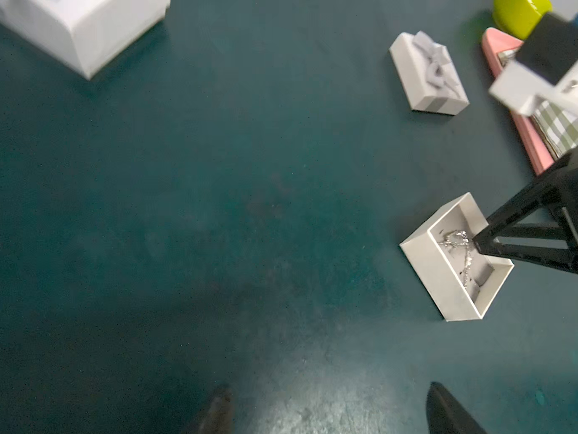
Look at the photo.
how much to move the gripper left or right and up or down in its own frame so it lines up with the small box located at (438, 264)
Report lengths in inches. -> 3.2 to the right; 0.8 down
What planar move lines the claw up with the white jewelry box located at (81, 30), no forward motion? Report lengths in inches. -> 4.8 to the left; 4.4 up
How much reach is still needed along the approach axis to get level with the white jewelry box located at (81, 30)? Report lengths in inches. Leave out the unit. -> 4.1
